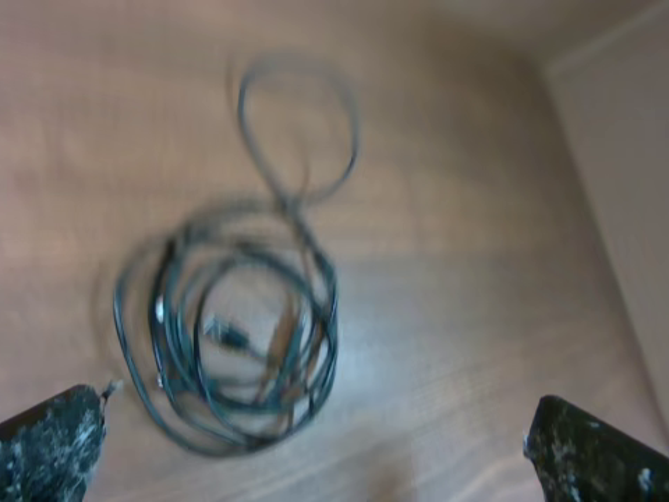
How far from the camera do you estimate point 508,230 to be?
60.7cm

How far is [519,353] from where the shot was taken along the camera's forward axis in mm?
536

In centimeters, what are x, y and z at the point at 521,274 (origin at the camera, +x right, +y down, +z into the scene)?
(24.6, 3.0, 59.9)

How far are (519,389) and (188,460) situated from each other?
392 mm

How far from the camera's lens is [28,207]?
24.2cm

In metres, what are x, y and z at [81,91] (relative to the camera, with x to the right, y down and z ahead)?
(-0.160, -0.101, 0.280)

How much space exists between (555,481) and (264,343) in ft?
0.811

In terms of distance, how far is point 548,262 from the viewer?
0.665 metres

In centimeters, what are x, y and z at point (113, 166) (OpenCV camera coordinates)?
(-13.9, -5.3, 28.0)

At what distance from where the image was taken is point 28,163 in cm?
24.8

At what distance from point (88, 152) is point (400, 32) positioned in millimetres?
436

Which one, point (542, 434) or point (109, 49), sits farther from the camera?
point (109, 49)

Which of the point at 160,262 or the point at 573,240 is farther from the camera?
the point at 573,240

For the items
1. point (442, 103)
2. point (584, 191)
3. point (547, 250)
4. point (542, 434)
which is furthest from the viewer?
point (584, 191)

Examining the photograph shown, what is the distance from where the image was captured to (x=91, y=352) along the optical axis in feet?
0.796

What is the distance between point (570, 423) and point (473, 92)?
65.4cm

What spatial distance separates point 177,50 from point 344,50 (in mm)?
201

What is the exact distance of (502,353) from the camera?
0.514 meters

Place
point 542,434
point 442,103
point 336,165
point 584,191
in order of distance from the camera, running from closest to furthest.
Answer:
point 542,434, point 336,165, point 442,103, point 584,191

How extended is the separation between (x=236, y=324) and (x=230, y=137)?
0.144 m

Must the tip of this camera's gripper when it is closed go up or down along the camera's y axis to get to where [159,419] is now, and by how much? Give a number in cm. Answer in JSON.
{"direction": "down", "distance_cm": 6.2}

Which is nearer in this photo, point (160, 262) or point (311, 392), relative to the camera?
point (160, 262)

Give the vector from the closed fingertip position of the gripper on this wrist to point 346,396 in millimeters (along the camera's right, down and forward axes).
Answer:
(12, 79, 255)

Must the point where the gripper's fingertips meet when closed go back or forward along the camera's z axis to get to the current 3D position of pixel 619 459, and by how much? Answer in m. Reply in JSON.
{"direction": "back", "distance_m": 0.025}

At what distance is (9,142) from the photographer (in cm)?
24.4

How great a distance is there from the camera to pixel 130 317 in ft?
0.858

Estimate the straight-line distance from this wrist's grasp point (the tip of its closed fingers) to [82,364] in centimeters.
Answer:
19.7
